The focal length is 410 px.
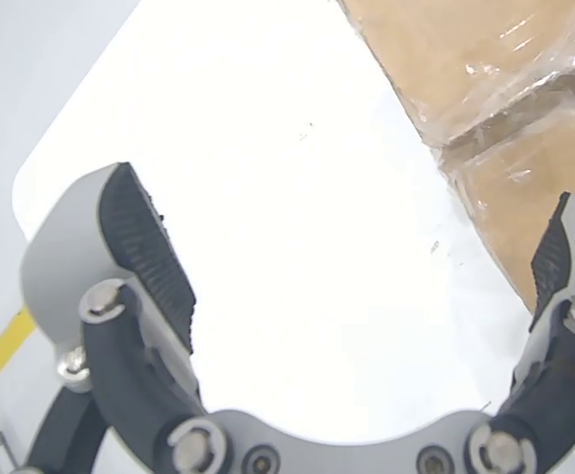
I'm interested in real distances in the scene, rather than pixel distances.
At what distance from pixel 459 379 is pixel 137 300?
1.139ft

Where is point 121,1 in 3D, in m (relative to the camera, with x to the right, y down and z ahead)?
(-0.552, -0.770, 1.322)

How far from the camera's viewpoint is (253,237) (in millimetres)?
452

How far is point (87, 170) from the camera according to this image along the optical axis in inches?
22.25

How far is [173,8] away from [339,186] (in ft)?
0.987

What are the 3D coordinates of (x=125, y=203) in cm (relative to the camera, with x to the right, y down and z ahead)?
(-3.9, -0.8, 10.6)

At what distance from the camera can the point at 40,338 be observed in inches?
64.94

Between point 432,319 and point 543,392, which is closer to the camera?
point 543,392

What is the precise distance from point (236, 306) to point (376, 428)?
187 millimetres

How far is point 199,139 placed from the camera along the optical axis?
474 mm

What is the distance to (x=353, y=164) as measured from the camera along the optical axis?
1.277 ft

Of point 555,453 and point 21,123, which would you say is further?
point 21,123

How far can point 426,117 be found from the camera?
0.197 meters

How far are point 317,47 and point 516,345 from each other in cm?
33.4

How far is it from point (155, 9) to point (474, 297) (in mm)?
482

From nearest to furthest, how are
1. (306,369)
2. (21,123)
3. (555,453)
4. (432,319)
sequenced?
(555,453)
(432,319)
(306,369)
(21,123)

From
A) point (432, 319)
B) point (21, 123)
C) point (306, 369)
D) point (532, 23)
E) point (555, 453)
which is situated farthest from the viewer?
point (21, 123)

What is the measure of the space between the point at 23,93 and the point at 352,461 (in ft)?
6.264

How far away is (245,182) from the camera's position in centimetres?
45.0

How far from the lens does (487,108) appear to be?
17.7cm

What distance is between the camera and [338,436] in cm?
43.0

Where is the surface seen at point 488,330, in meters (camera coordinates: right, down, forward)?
(0.173, 0.082, 0.346)
